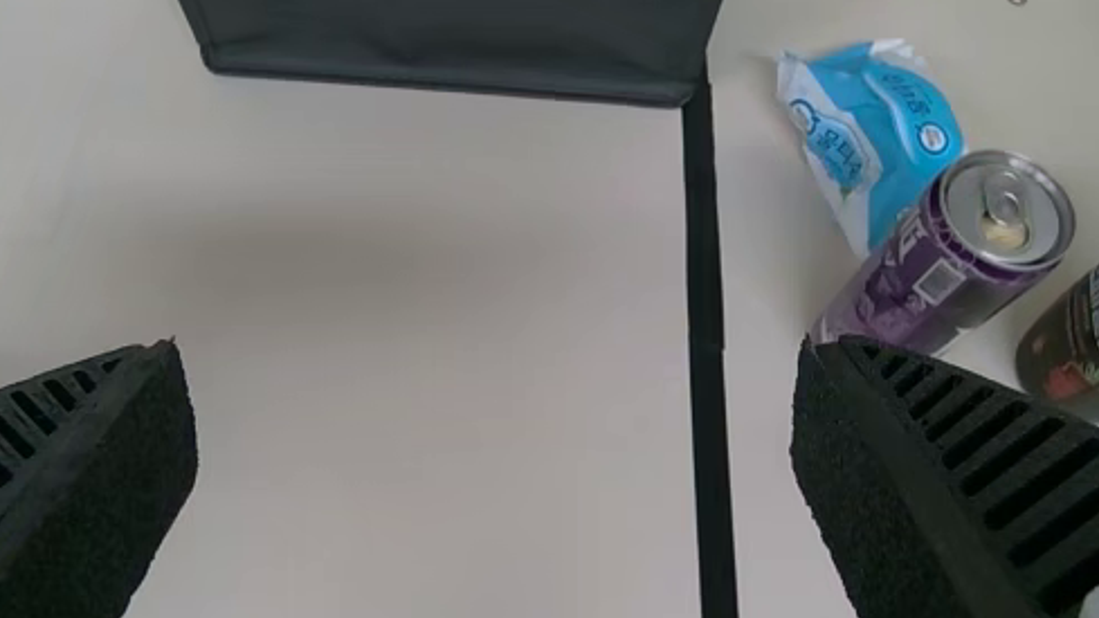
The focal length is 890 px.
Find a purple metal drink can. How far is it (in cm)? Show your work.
Location: (987, 230)
Endpoints: (898, 225), (990, 317)
Span in pixels = sqrt((990 - 898)^2 + (317 - 225)^2) = 130 px
Actual span ≈ 5.2 cm
Distance = focal length * actual span / span in pixels = 890 * 5.2 / 130 = 35.6 cm
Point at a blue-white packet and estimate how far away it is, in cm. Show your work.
Location: (877, 126)
Endpoints: (810, 162), (942, 96)
Span in pixels = sqrt((942 - 810)^2 + (162 - 96)^2) = 148 px
Actual span ≈ 7.9 cm
Distance = focal length * actual span / span in pixels = 890 * 7.9 / 148 = 47.5 cm
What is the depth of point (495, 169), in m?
0.51
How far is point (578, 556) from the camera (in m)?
0.42
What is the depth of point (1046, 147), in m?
0.55
